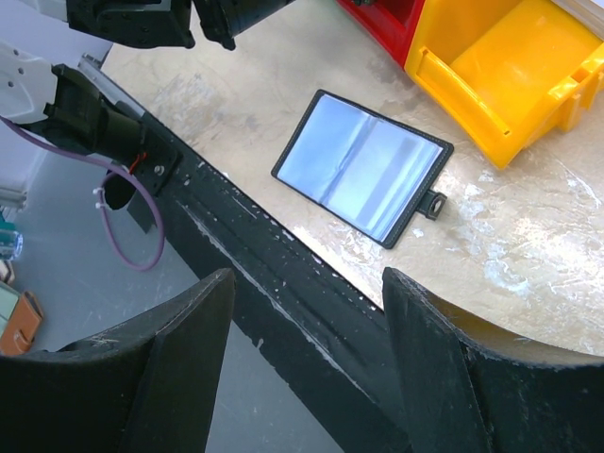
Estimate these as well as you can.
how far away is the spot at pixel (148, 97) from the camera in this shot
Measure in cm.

55.6 centimeters

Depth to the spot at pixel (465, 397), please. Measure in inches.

2.8 inches

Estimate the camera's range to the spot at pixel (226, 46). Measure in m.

0.284 meters

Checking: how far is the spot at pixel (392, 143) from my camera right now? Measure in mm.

329 millimeters

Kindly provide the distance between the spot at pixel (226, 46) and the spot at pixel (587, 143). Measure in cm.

27.5 centimeters

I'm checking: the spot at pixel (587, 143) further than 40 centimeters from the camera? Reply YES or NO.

NO

